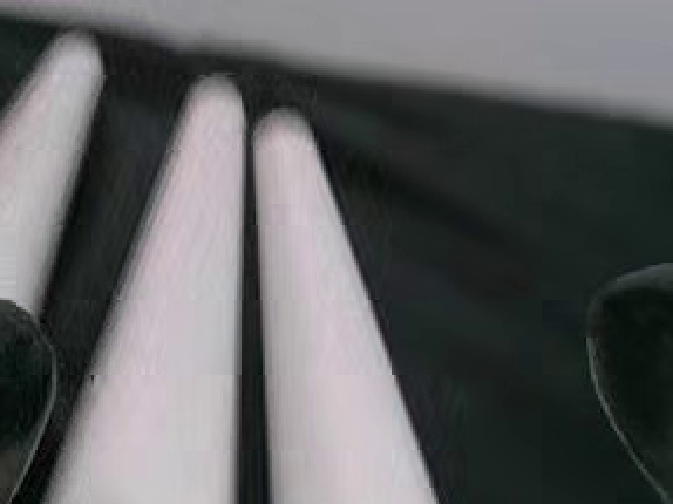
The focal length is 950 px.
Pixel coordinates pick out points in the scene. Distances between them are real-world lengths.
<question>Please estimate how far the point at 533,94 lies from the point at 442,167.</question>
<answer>164 millimeters</answer>
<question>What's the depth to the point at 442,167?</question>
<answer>398 millimeters</answer>
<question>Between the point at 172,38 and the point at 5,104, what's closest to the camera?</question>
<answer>the point at 5,104</answer>
